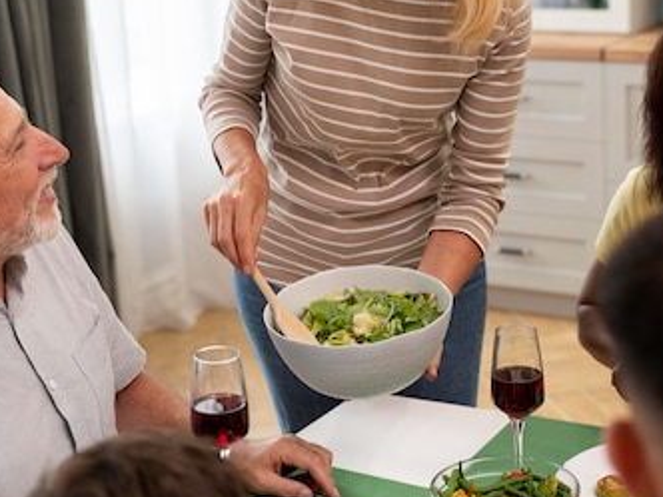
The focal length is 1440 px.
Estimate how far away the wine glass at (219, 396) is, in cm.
172.9
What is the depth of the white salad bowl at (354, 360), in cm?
180.4
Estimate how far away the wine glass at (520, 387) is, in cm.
174.7
